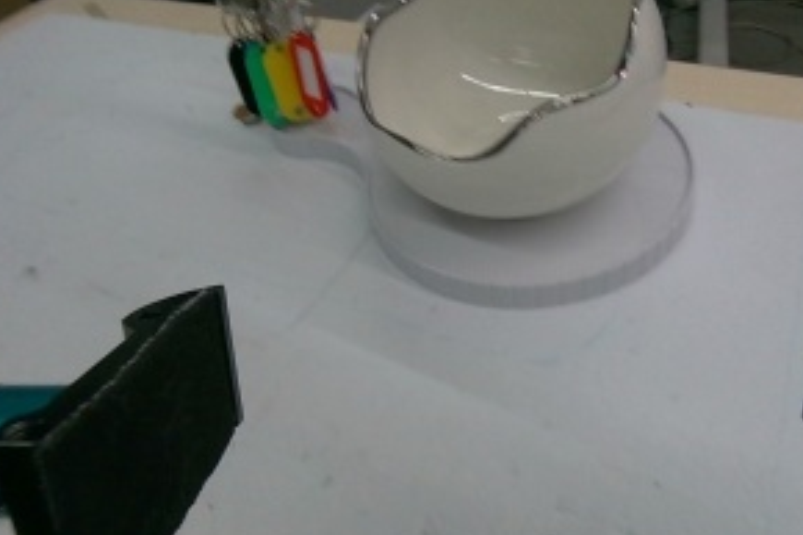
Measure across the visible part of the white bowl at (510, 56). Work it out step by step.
Physical span ≈ 12.8 cm
Edges: (361, 85), (660, 85)
Apparent span = 660 - 361 = 299 px
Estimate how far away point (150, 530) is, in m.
0.068
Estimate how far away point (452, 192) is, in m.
0.249
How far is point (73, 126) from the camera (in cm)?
42.2
